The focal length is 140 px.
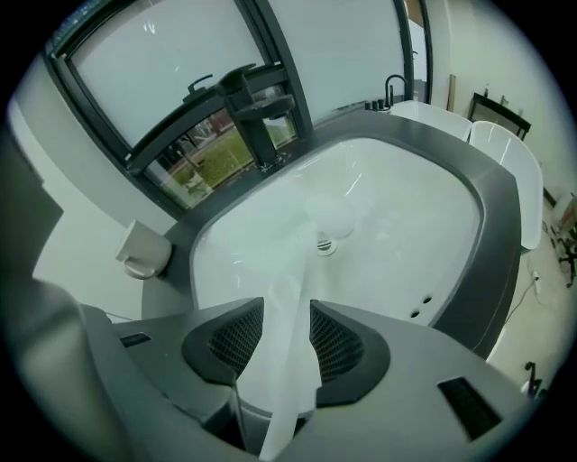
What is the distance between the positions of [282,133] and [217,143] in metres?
0.47

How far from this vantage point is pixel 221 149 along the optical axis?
745 millimetres

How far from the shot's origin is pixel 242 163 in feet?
2.90

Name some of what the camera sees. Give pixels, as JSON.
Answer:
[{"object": "drain", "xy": [325, 244]}, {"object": "cleaning brush", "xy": [293, 290]}, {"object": "white sink", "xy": [406, 235]}]

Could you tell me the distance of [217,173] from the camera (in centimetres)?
83.4

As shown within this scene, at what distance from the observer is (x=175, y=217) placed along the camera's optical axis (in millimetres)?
754

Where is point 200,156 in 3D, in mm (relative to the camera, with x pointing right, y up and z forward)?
(-540, 458, 702)

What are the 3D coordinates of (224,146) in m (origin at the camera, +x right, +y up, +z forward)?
(-0.405, 0.532, 0.743)

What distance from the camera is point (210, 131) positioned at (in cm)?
63.8

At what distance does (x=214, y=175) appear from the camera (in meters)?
0.83

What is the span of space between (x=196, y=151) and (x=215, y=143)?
0.13 metres

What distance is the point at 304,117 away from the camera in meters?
0.79

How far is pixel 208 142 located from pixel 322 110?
34.25 inches

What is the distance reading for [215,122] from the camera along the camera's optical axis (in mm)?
618
